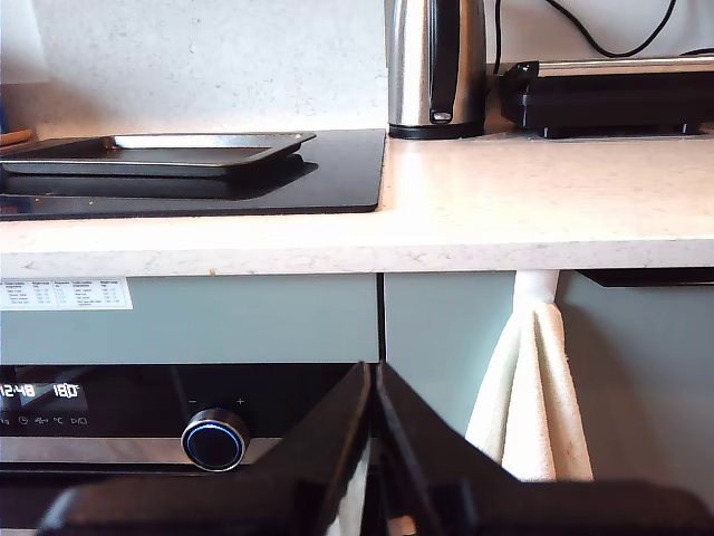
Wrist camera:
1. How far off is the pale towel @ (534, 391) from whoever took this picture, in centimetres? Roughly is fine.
33 cm
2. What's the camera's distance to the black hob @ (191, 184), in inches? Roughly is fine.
19 in
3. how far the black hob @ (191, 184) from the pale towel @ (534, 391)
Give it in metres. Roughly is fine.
0.35 m
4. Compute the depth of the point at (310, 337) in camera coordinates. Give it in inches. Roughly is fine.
14 in
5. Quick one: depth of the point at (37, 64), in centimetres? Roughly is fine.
96 cm
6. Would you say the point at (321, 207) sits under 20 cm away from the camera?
no
